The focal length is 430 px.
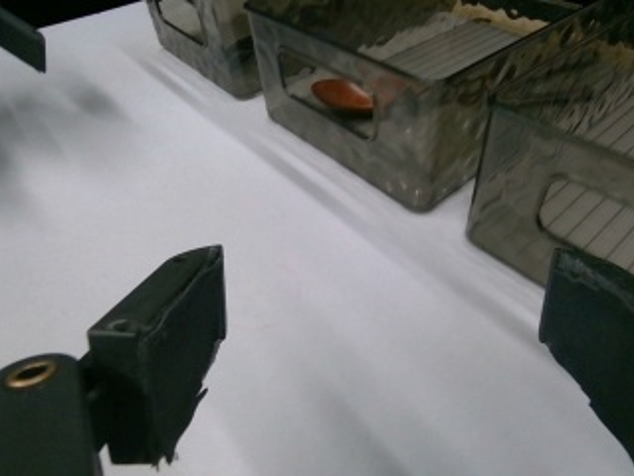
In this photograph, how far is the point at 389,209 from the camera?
23.4cm

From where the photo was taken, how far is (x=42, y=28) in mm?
491

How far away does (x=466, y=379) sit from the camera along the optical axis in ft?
0.539

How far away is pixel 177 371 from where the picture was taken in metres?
0.072

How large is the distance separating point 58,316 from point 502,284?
20.7 centimetres

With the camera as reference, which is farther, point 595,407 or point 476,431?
point 476,431

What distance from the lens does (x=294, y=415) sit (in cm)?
16.3

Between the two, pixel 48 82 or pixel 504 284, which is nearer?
pixel 504 284

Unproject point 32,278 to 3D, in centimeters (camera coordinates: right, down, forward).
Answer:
(-14.5, 2.1, 22.7)

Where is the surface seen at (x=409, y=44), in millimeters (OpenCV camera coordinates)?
(81, -168, 370)

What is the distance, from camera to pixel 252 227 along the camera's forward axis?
237mm

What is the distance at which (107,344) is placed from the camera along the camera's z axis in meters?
0.062

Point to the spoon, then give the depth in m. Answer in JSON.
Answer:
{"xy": [343, 96], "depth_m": 0.289}

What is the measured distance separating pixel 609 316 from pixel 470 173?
174 mm

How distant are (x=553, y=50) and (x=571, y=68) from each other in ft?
0.076

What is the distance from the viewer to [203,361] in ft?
0.271

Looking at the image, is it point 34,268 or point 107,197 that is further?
point 107,197

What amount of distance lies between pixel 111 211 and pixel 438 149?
18.8 cm
